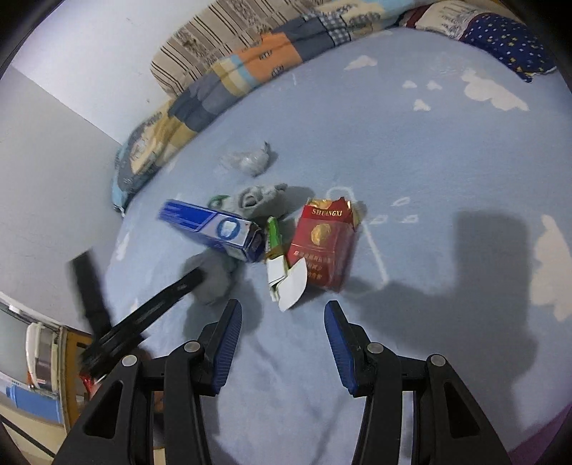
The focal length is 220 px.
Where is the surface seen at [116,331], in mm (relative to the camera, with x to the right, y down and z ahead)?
(-141, 73, 136)

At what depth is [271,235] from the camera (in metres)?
0.231

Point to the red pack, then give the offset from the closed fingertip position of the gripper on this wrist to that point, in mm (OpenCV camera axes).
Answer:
[321, 246], offset (36, -36, 69)

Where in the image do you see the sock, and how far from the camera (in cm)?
(214, 282), 25.0 cm

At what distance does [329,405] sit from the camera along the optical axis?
0.152 m

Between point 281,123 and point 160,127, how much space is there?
0.602 meters

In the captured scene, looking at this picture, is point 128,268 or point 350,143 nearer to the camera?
point 350,143

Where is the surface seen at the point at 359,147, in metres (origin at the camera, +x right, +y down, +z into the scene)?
(0.101, -0.128, 0.252)

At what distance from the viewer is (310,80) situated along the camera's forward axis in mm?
430

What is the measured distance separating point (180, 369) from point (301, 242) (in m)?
0.168

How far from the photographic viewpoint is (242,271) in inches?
10.80

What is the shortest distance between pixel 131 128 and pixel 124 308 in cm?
108.2

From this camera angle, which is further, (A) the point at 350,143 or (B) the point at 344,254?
(A) the point at 350,143

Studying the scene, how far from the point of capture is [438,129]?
193mm

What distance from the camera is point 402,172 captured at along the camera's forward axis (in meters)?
0.203

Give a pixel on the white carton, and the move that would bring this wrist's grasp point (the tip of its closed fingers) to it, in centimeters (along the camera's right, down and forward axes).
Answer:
[286,282], offset (0.3, -0.3, 7.0)

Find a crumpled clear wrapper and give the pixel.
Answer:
[250, 161]

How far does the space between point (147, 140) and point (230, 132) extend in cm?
48.6

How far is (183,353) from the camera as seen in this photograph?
0.229 ft

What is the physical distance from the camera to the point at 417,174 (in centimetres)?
19.3
